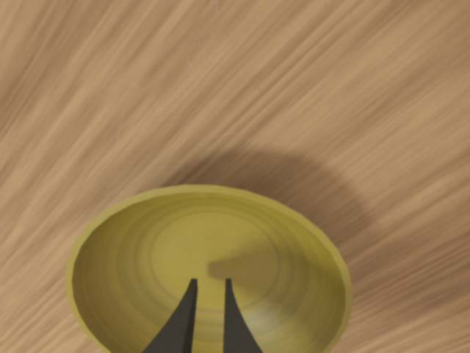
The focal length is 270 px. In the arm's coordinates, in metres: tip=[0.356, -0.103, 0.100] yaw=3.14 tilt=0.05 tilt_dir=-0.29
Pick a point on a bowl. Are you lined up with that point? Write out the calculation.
Bowl: pixel (209, 246)
Going straight down, the gripper lands at: (213, 269)
Offset right in the picture: about -0.001 m
Offset up in the picture: about 0.016 m
Picture right, in the arm's axes = (cos(yaw), sin(yaw)) = (cos(3.14), sin(3.14)) = (-1.000, 0.002)
Picture up, in the arm's axes = (-sin(yaw), cos(yaw)) = (-0.002, -1.000)
Move = offset right * picture right + offset up * picture up = -0.001 * (-1.000, 0.002) + 0.016 * (-0.002, -1.000) = (0.001, -0.016) m
New position = tip + move = (0.356, -0.103) + (0.001, -0.016) = (0.357, -0.119) m
Length of the move = sqrt(0.001^2 + (-0.016)^2) = 0.016 m
Lined up (within 0.02 m)? 0.016 < 0.02, so yes
